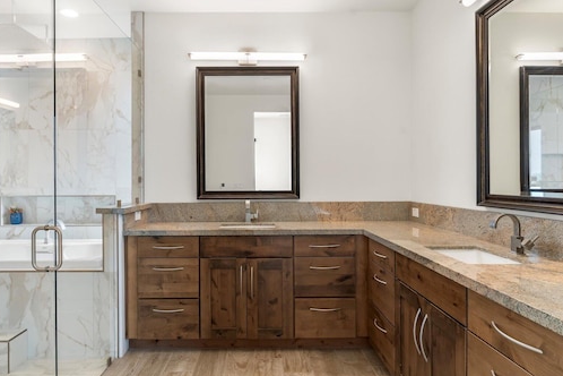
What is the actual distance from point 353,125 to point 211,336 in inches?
80.2

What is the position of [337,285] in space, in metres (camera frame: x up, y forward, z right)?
(-0.70, 3.01, 0.40)

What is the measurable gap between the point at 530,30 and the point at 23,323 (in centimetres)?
277

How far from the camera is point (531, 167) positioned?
205 cm

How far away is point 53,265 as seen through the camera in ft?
6.89

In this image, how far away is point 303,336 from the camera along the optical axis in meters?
3.00

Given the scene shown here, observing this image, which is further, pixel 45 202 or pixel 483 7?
pixel 483 7

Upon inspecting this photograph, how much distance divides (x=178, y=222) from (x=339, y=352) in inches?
63.5

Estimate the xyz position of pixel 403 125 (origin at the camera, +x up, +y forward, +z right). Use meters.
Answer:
(0.54, 3.62, 1.03)

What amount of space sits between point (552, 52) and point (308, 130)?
75.6 inches

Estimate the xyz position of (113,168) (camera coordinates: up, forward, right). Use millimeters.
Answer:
(155, 3224, -1318)

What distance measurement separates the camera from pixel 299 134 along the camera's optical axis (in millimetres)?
3525

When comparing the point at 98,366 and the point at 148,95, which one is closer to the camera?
the point at 98,366

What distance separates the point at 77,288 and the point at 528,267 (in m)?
2.40

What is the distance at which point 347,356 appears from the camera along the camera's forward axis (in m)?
2.94

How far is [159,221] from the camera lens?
11.3 feet

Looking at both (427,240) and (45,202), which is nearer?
(45,202)

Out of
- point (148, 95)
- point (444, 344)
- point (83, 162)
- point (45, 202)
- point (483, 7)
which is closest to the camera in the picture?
point (444, 344)

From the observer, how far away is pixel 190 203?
348 cm

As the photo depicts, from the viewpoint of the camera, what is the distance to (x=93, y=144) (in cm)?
304

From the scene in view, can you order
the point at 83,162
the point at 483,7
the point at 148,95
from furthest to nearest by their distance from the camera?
1. the point at 148,95
2. the point at 83,162
3. the point at 483,7

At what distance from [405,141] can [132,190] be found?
2315 millimetres

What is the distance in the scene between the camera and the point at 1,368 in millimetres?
1787
